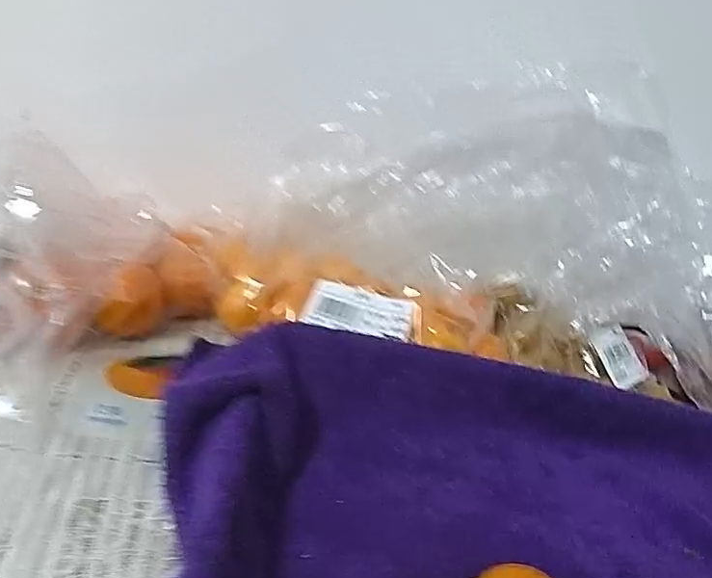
Question: Depth-wise, which is further back, the purple towel @ [513, 485] or the surface at [26, 564]? Reply in plain English.
Answer: The purple towel @ [513, 485] is the more distant one.

Question: Depth-wise, which is further back, the surface at [552, 391] or the surface at [438, 158]? Reply in plain English.
Answer: The surface at [438, 158] is the more distant one.

Question: Depth-wise, which is further back, the surface at [86, 235] or the surface at [394, 234]? Reply in plain English.
Answer: The surface at [394, 234] is the more distant one.

Question: Depth-wise, which is further back, the surface at [688, 296] or the surface at [288, 358]? Reply in plain English.
Answer: The surface at [688, 296] is the more distant one.

